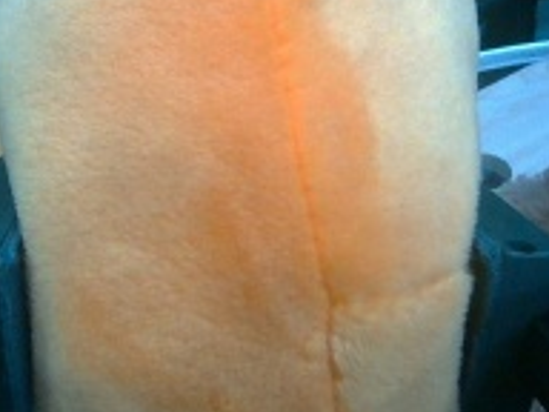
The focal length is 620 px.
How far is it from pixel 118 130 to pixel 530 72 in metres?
0.677

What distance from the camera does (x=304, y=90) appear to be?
67 mm

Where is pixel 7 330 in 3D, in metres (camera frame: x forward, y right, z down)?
(0.071, -0.032, 0.015)

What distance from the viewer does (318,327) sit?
0.236 feet

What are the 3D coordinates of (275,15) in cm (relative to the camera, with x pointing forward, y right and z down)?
(6.6, 0.0, -2.0)

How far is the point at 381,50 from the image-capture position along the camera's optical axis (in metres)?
0.071

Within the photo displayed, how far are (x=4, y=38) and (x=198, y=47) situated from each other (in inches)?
1.00

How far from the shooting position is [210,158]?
0.220 feet

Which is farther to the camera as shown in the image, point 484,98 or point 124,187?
point 484,98

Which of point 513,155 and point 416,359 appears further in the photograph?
point 513,155

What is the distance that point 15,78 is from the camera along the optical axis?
0.225 feet

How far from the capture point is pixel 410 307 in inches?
2.96

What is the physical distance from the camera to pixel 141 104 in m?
0.066

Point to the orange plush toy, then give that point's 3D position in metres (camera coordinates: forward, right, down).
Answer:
[230,181], at (0.068, -0.005, -0.003)

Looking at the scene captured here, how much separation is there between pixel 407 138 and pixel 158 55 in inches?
1.14

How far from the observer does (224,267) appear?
0.069 m

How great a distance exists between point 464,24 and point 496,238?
2.7 cm

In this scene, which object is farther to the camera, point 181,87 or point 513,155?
point 513,155
